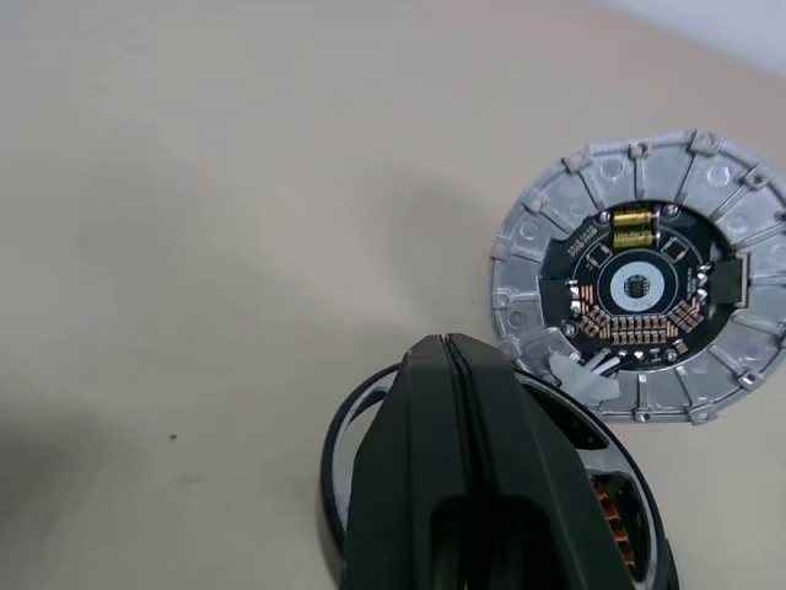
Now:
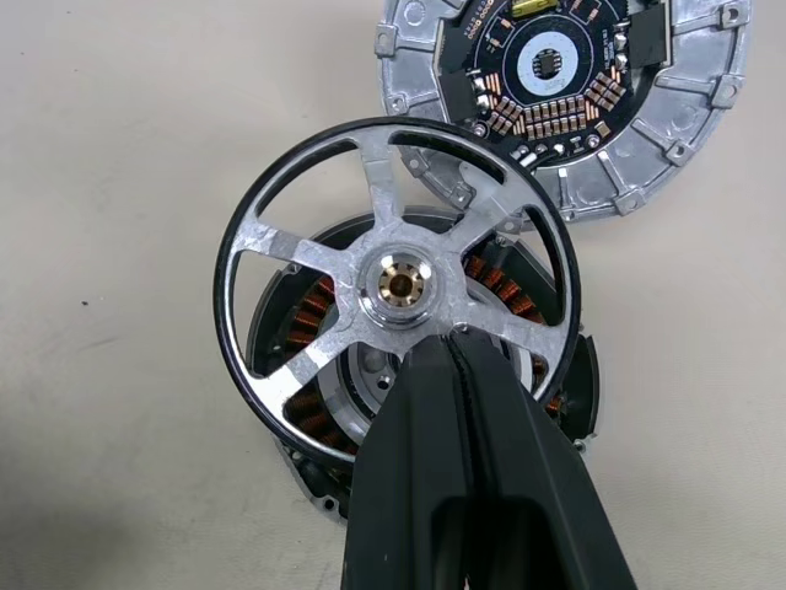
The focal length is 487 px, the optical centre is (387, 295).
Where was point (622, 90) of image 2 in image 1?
[700, 317]
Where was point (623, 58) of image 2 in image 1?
[703, 292]
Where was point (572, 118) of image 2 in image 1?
[654, 333]
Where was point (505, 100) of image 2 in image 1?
[596, 308]
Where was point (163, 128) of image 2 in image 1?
[263, 268]
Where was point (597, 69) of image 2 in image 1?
[680, 298]
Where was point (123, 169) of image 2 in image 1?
[223, 303]
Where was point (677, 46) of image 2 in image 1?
[752, 294]
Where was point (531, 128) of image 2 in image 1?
[616, 335]
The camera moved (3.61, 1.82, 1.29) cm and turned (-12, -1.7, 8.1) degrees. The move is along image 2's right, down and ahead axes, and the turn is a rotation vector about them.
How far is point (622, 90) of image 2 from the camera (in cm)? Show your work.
Same point in image 1: (700, 317)
Lens distortion: small
Without the rotation = (700, 317) rotated by (12, 1.7, -8.1) degrees = (721, 166)
Disparity in x = 721 - 622 = 99 px
Pixels from centre = 721 - 387 = 334 px
Depth = (focal length * move right - pixels from centre * move ahead) / disparity = (487 * 3.61 - 334 * 1.29) / 99 = (1758.07 - 430.86) / 99 = 1327.21 / 99 = 13.4 cm
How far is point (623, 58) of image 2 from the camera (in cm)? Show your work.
Same point in image 1: (703, 292)
Lens distortion: small
Without the rotation = (703, 292) rotated by (12, 1.7, -8.1) degrees = (724, 139)
Disparity in x = 724 - 623 = 101 px
Pixels from centre = 724 - 387 = 337 px
Depth = (focal length * move right - pixels from centre * move ahead) / disparity = (487 * 3.61 - 337 * 1.29) / 101 = (1758.07 - 434.73) / 101 = 1323.34 / 101 = 13.1 cm
